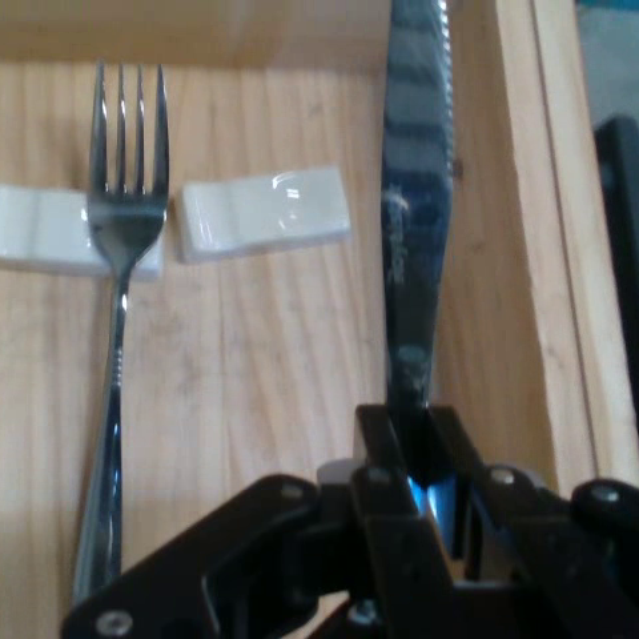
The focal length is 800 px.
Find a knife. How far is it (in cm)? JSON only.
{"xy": [416, 253], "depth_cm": 17.0}
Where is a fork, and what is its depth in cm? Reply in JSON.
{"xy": [120, 313], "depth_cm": 34.0}
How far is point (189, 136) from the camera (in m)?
0.380
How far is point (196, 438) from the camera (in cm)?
35.2
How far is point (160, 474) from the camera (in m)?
0.347
